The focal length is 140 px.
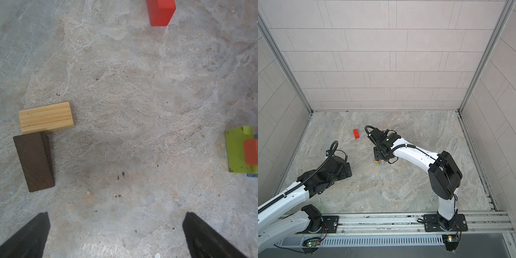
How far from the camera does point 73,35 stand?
0.719ft

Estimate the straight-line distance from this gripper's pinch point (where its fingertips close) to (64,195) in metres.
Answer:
0.107

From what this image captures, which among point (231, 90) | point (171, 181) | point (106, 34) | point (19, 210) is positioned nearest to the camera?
point (19, 210)

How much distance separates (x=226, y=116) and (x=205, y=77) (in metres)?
0.069

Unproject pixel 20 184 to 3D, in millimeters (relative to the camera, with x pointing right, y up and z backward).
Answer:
(-130, -62, -159)

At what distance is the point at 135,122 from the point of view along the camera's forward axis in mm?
211

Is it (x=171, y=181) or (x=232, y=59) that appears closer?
(x=171, y=181)

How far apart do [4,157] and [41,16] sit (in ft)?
0.648

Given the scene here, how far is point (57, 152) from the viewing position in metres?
0.177

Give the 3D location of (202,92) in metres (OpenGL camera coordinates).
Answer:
(0.117, 0.054, -0.248)

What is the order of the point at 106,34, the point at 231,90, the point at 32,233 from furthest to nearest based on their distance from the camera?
the point at 231,90 → the point at 106,34 → the point at 32,233

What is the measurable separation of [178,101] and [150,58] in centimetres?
7.8

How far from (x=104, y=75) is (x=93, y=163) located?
0.400ft

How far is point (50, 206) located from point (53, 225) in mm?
20

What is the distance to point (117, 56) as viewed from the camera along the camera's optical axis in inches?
8.97

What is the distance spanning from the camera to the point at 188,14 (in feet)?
0.917

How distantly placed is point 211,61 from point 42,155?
0.297m

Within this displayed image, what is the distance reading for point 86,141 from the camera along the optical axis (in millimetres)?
188

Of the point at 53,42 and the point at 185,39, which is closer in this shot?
the point at 53,42

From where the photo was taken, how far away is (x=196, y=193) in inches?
8.17

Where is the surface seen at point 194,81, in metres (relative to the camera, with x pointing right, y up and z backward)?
(0.105, 0.071, -0.250)

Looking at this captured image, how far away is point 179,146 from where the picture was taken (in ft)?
0.714

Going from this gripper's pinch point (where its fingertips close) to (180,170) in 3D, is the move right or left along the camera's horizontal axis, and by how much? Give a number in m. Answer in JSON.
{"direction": "right", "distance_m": 0.082}

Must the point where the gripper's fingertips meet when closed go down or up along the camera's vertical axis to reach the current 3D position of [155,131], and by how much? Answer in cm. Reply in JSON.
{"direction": "up", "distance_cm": 5.1}

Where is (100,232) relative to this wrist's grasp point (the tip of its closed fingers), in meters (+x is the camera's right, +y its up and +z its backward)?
(-0.026, -0.062, -0.078)

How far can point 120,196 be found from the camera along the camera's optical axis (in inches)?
7.21

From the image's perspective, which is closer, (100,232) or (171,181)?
(100,232)
